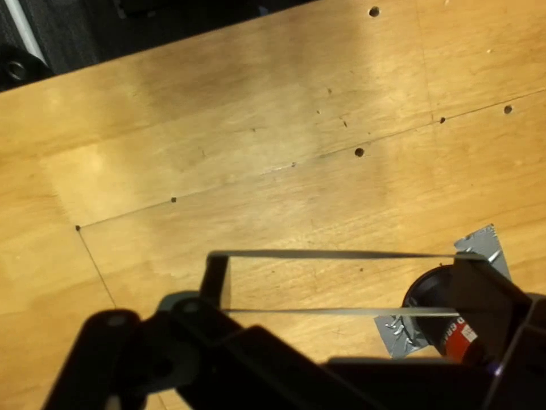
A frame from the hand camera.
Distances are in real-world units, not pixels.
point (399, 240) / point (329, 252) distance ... 82 mm
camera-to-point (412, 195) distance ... 458 mm
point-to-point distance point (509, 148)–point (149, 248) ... 400 mm
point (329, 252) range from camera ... 464 mm
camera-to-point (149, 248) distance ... 446 mm
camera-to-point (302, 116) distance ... 421 mm
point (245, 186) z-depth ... 436 mm
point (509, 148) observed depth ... 454 mm
